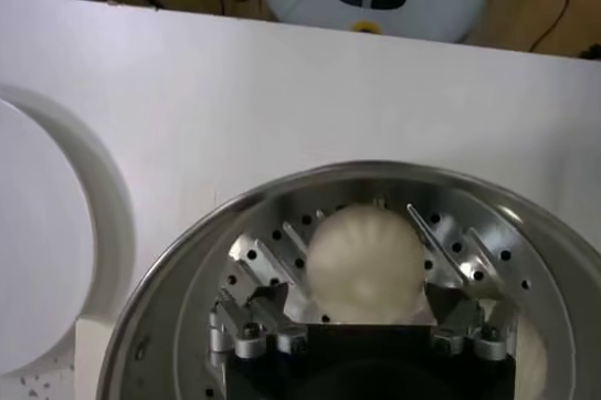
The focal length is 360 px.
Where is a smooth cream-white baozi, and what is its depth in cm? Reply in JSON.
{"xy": [365, 265], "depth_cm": 20.6}
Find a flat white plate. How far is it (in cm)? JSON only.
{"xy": [33, 276], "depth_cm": 40.8}
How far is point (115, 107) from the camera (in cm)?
39.1
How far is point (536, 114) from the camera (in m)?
0.380
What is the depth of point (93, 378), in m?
0.428
